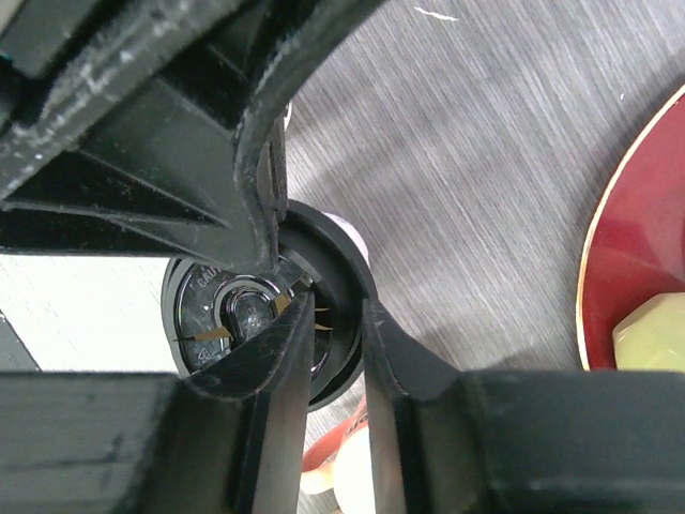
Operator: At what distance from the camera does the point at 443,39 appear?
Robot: 24cm
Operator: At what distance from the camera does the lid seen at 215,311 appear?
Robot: 16cm
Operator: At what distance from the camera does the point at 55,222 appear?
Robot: 9cm
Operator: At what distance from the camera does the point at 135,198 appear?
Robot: 9cm
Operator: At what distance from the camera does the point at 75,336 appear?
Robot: 31cm
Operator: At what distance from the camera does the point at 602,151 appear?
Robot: 24cm
